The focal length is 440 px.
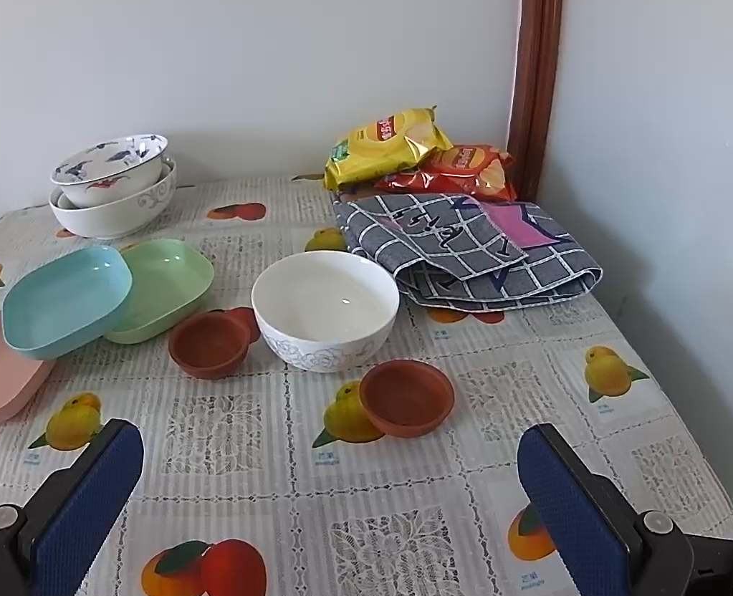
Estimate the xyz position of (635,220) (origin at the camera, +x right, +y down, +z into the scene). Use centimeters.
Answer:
(38.0, -10.7, 53.2)

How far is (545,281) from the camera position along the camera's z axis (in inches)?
17.31

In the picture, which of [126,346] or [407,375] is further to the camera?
[126,346]

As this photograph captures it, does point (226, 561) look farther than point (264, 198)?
No

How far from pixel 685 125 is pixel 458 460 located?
47.5 centimetres

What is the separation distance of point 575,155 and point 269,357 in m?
0.58

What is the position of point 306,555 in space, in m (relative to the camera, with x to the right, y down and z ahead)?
(-0.036, 0.166, 0.248)

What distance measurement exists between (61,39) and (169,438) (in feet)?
2.09

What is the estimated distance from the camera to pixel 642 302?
1.763 feet

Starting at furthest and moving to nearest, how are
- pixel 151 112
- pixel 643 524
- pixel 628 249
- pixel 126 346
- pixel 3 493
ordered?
pixel 151 112, pixel 628 249, pixel 126 346, pixel 3 493, pixel 643 524

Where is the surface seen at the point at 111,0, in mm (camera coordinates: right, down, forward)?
(-377, -459, 474)

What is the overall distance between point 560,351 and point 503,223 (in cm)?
17.8

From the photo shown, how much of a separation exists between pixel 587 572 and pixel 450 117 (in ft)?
2.47

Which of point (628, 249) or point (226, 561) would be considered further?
point (628, 249)

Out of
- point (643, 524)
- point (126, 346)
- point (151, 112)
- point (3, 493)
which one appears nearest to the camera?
point (643, 524)

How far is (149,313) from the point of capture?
1.368ft

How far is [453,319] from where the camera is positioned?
43.3 cm

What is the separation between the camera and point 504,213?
0.53m

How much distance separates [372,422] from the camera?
33.6cm

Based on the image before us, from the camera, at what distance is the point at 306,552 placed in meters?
0.25

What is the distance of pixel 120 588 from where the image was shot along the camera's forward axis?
20.8 centimetres

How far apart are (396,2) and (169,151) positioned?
441 millimetres

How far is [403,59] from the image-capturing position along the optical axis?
0.64 meters
